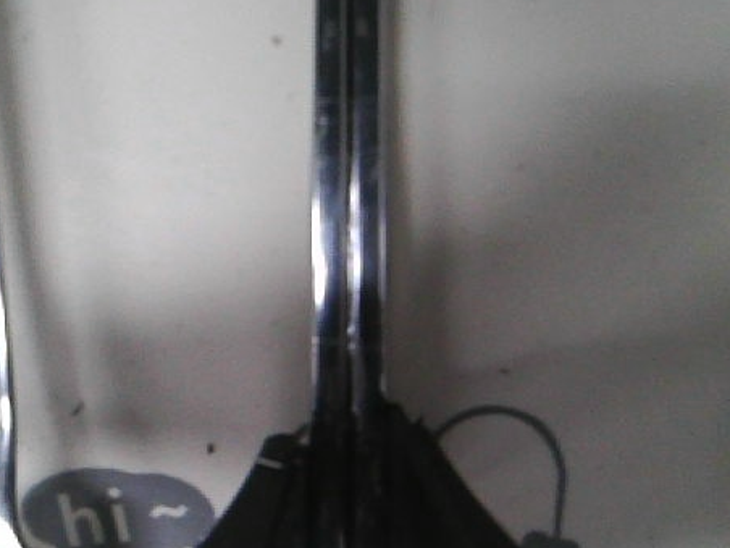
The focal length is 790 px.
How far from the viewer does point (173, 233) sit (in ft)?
0.395

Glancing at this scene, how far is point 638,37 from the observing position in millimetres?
112

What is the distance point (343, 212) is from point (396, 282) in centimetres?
1.4

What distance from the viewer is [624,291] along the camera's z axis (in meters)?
0.122

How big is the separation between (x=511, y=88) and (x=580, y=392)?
48 millimetres

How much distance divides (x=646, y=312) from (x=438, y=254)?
0.033 metres

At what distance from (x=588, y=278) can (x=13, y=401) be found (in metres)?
0.093

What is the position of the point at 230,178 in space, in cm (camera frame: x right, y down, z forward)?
(-2.0, -1.4, 11.8)

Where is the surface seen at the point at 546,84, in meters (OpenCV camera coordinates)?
(0.026, -0.027, 0.114)

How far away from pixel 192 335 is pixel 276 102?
3.9cm

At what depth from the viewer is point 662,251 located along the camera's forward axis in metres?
0.120

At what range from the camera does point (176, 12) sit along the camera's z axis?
0.112 m

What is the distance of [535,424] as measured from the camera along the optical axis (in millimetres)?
127

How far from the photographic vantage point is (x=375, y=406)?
11.9cm

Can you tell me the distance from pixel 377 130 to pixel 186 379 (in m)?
0.050

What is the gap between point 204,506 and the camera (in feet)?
0.433

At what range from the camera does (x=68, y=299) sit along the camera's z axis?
0.123 metres

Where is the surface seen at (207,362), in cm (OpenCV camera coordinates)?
(-2.5, 1.4, 12.6)
